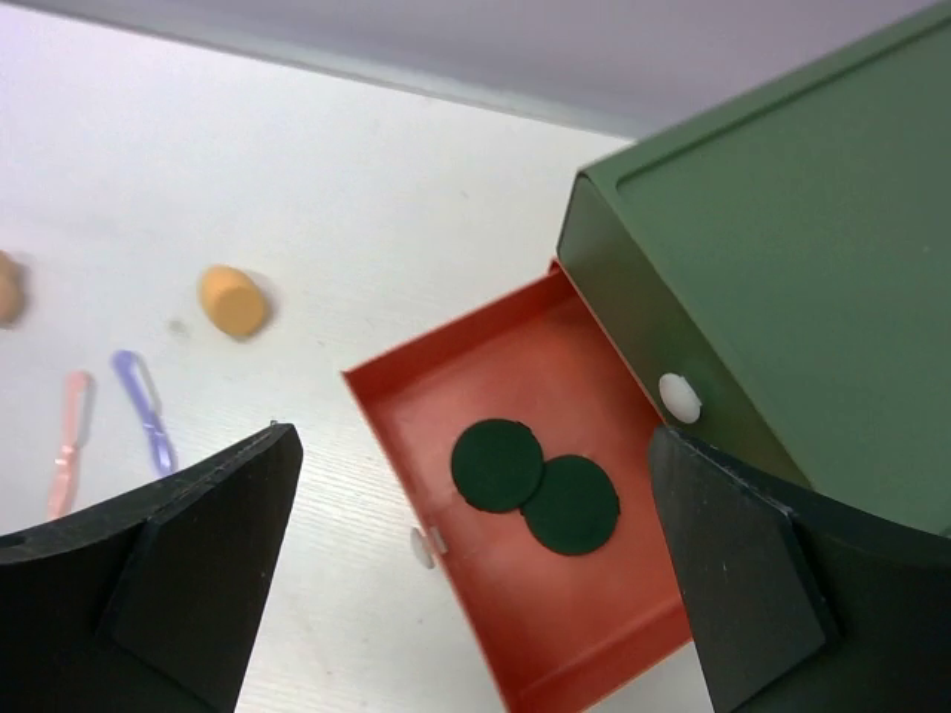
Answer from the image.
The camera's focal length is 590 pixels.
[request] If a divider were set up midway between the green chest and the dark green disc, which compartment would the green chest end up in, from the camera's view: right or left?
A. left
B. right
[reply] B
[request] If the gripper were directly over the green chest but should be over the dark green disc, which way should it shift to correct the error, left or right?
A. right
B. left
[reply] B
[request] In pixel coordinates with the origin at the top-left and y increasing downward, which has the larger y value: the dark green disc or the green chest?
A. the dark green disc
B. the green chest
[reply] A
[request] If they were exactly equal in size, which would fill less of the frame: the green chest or the dark green disc?
A. the green chest
B. the dark green disc
[reply] B
